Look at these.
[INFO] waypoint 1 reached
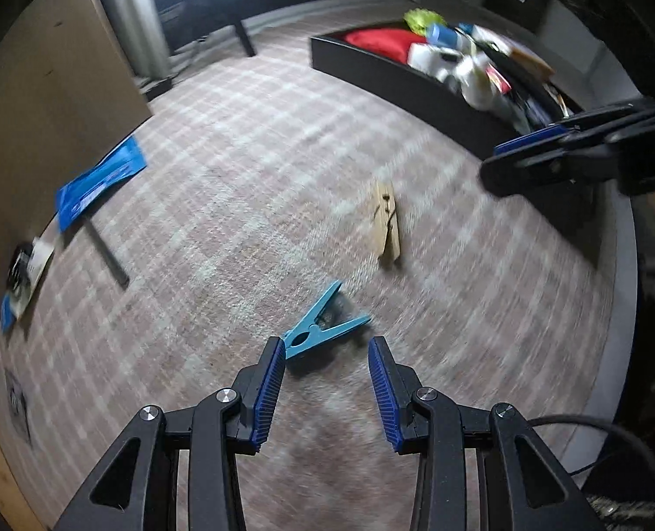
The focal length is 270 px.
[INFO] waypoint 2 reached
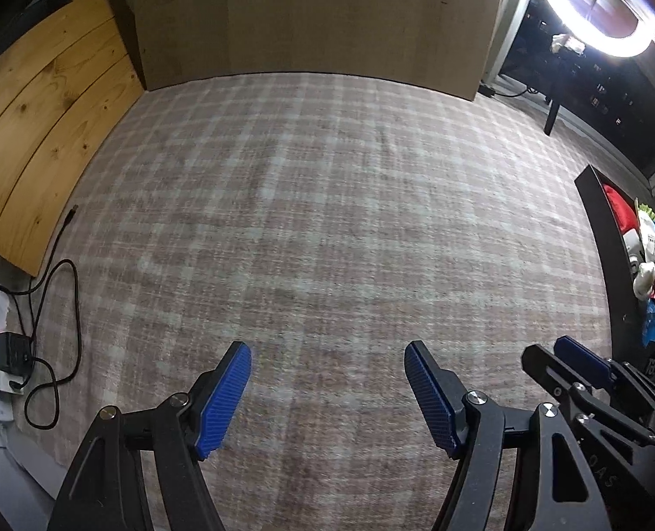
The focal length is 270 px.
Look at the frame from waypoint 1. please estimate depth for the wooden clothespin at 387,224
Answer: 172 mm
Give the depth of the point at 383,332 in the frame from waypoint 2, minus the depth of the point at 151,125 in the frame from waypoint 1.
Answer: -53 mm
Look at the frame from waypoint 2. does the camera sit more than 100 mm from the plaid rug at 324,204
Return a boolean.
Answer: true
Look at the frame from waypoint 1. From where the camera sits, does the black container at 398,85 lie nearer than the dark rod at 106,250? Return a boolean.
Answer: false
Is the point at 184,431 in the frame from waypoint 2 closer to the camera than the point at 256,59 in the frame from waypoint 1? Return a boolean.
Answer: true
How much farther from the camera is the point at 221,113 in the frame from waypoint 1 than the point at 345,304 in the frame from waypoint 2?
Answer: 43 mm
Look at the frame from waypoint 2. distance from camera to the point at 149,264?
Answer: 195 mm
